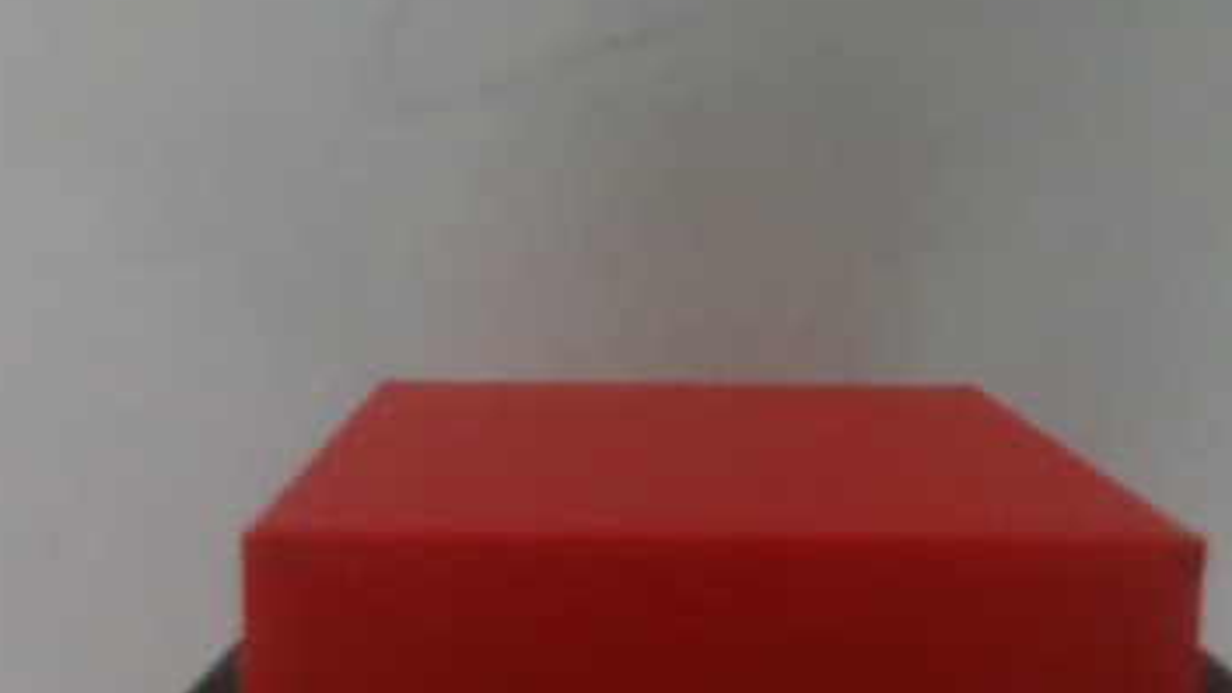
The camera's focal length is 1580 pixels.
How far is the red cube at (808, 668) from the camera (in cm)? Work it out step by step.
True span ~ 5.4 cm
Edges: (243, 668), (1198, 668)
Span in pixels = 1198 - 243 = 955 px
Distance from the camera = focal length * true span / span in pixels = 1580 * 5.4 / 955 = 8.9 cm
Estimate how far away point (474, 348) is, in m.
0.160
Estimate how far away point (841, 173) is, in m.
0.162
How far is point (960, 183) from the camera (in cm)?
16.2
